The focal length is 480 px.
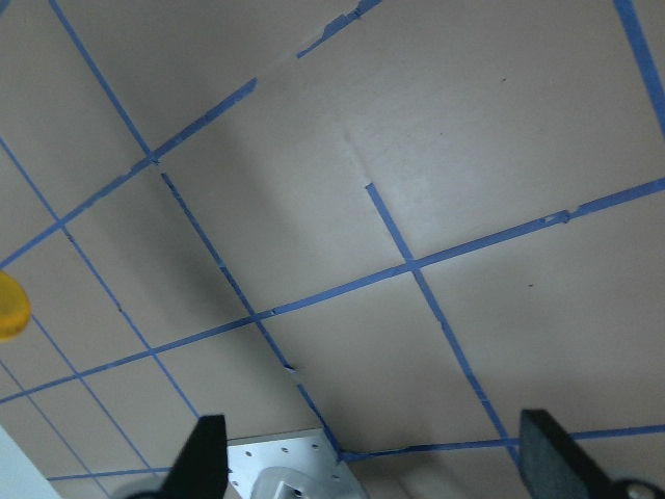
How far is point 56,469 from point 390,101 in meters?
1.215

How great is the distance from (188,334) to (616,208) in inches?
22.33

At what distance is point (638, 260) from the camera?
0.416m

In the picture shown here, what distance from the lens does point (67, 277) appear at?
76.5cm

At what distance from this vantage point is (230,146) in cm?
53.0

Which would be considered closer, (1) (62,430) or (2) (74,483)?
(1) (62,430)

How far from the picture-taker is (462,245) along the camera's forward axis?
0.475 metres

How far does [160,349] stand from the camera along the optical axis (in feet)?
2.480

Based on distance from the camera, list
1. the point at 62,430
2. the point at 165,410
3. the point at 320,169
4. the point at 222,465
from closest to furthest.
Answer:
the point at 222,465, the point at 320,169, the point at 165,410, the point at 62,430

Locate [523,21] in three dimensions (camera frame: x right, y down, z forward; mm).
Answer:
(146, -177, 370)

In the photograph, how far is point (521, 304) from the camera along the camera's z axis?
47.9 cm

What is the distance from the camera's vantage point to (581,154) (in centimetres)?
39.6

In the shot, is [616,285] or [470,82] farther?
[616,285]

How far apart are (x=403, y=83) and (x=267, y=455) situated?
58.6 centimetres

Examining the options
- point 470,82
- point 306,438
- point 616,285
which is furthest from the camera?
point 306,438

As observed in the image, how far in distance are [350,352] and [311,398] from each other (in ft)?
0.382

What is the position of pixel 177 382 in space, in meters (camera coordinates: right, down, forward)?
(-0.254, 0.212, 0.780)

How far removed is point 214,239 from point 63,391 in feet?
1.942

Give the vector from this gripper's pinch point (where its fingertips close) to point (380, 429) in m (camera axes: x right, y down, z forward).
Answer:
(0.050, 0.180, 0.481)

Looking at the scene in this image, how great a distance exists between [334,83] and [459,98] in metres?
0.117

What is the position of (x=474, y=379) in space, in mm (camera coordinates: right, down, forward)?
(158, 145, 543)

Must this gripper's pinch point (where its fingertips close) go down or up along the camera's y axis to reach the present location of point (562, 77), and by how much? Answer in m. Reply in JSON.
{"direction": "up", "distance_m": 0.194}

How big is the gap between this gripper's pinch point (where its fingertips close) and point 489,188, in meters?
0.328

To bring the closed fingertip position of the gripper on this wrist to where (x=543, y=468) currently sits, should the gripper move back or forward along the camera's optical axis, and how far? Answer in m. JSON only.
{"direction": "back", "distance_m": 0.032}

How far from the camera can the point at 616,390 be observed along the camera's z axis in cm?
48.0

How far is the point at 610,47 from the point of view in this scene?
356 millimetres

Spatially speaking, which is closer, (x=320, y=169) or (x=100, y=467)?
(x=320, y=169)
